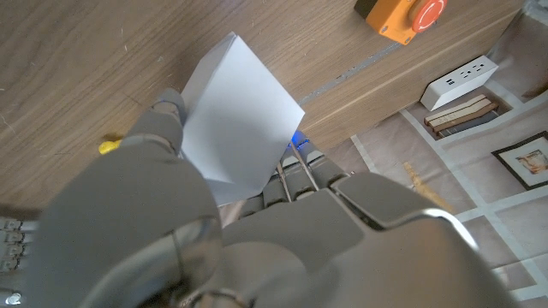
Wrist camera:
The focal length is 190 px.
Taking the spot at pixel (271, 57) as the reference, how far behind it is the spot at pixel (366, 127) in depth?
28.9 centimetres more distance.
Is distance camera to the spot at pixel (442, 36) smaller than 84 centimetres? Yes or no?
Yes.
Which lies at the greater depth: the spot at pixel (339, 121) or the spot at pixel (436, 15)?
Probably the spot at pixel (339, 121).
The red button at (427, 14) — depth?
It's about 22.5 centimetres away.
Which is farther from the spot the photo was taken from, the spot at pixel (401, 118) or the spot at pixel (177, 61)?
That would be the spot at pixel (401, 118).
